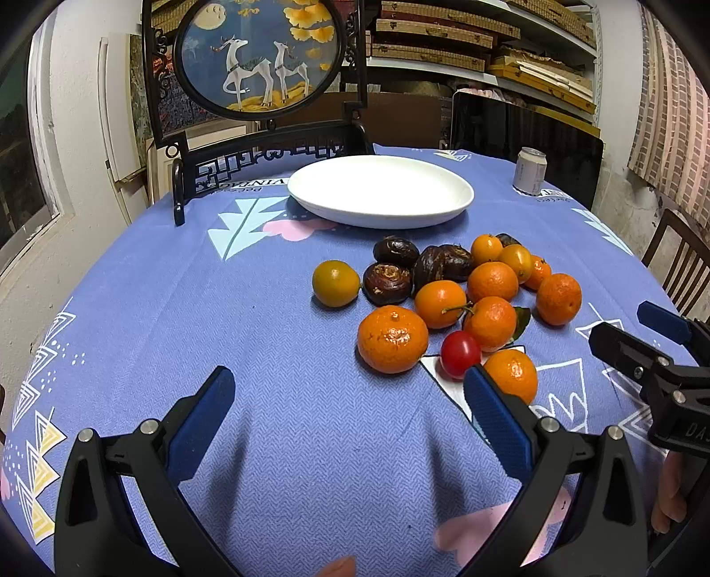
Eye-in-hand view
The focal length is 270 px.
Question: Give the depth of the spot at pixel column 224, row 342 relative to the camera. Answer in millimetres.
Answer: It's 190 mm away.

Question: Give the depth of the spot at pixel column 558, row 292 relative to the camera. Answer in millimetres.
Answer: It's 180 mm away.

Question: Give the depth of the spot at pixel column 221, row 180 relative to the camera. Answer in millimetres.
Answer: It's 419 mm away.

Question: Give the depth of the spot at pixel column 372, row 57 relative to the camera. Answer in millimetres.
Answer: It's 863 mm away.

